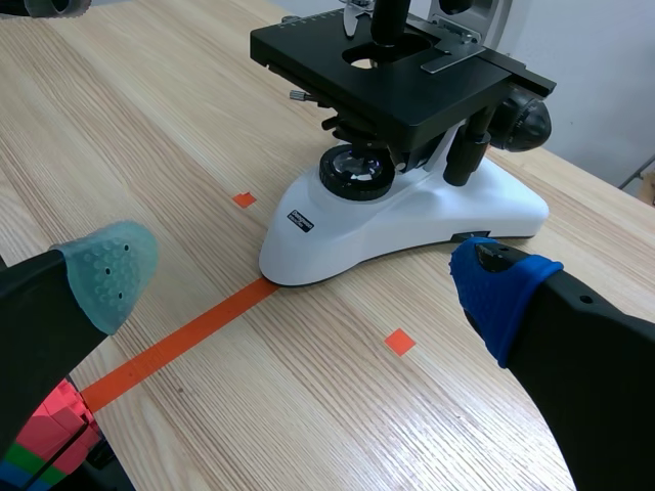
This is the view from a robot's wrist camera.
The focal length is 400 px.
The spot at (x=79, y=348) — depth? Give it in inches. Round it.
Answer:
4 inches
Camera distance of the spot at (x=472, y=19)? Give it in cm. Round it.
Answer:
31 centimetres
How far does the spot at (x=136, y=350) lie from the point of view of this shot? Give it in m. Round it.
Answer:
0.30 metres
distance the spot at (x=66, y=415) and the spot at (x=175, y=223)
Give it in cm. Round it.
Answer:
19 centimetres
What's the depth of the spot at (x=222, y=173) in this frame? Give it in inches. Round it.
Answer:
17 inches
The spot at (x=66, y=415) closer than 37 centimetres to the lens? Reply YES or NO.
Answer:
YES
